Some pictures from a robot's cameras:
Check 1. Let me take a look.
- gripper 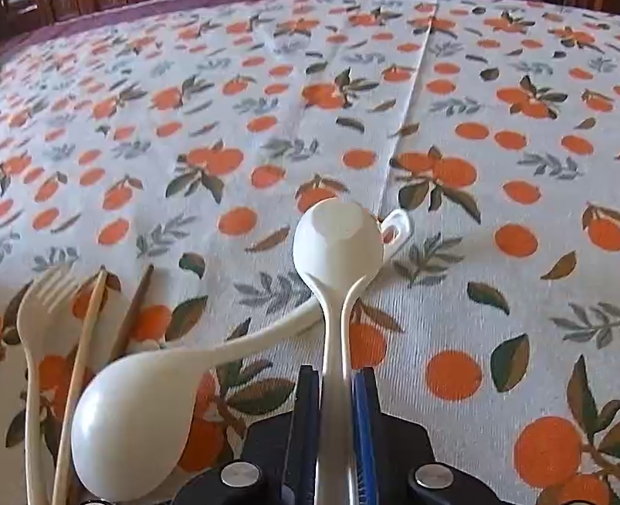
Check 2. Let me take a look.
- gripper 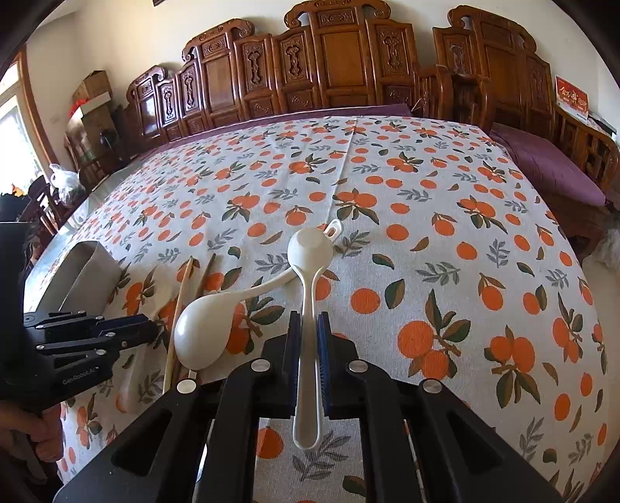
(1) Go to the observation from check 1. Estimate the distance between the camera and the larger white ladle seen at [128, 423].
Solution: Around 5.6 inches
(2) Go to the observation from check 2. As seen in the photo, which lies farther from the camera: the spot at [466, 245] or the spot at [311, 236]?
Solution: The spot at [466, 245]
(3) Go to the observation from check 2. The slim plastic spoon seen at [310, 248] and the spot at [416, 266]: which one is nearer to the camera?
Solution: The slim plastic spoon seen at [310, 248]
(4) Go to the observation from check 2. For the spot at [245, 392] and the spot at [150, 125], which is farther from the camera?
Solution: The spot at [150, 125]
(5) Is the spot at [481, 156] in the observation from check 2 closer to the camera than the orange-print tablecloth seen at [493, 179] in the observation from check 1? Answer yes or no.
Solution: No
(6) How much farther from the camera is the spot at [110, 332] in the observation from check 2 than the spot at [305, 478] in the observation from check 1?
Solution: 1.8 inches
